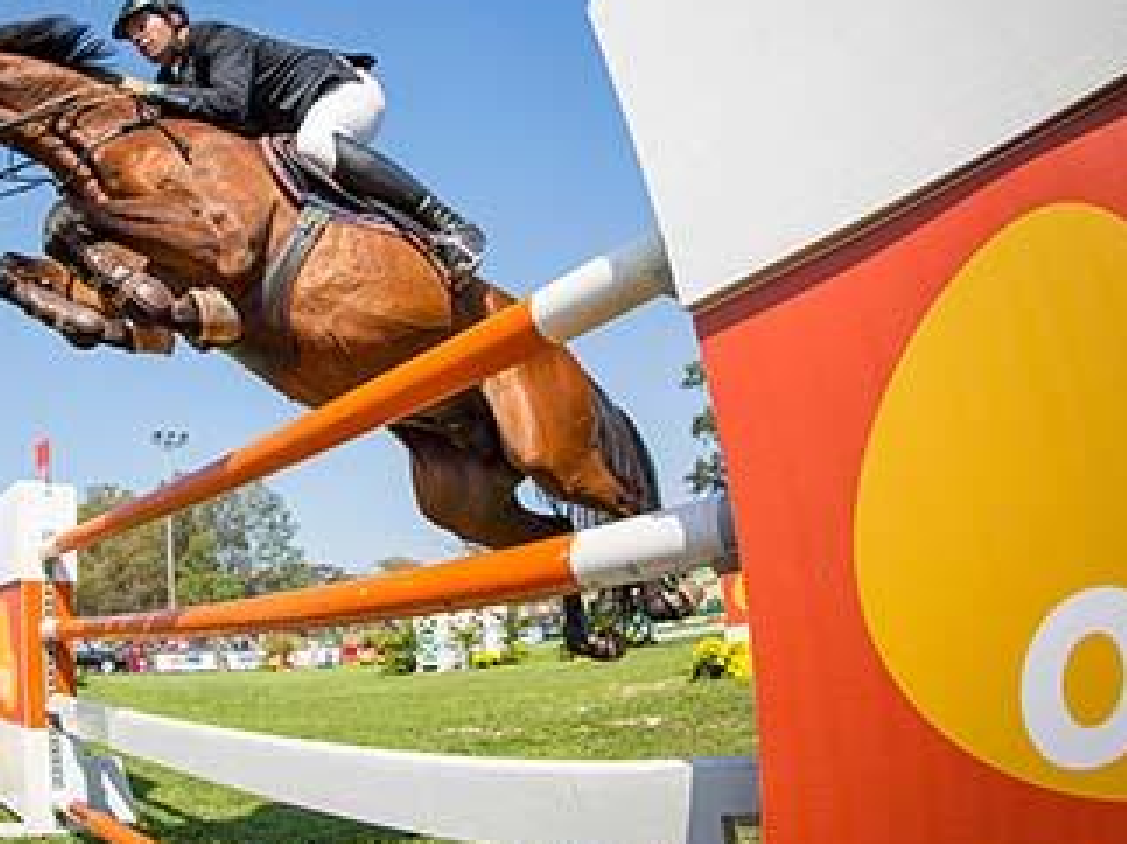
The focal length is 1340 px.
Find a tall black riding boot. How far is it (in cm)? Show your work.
Location: (414, 204)
Edges: (337, 141), (481, 264)
Span in pixels = √((481 - 337)² + (264 - 141)²) = 189 px
Real span ≈ 48.1 cm
Depth = focal length × real span / span in pixels = 1340 × 48.1 / 189 = 341.0 cm
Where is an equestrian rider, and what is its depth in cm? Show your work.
Location: (288, 106)
Edges: (127, 1), (481, 232)
Span in pixels = √((481 - 127)² + (232 - 1)²) = 423 px
Real span ≈ 113.5 cm
Depth = focal length × real span / span in pixels = 1340 × 113.5 / 423 = 359.6 cm
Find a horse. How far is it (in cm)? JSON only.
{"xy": [239, 271], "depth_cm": 328.1}
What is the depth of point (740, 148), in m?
1.358
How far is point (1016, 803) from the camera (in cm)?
128.0
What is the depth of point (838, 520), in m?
1.300
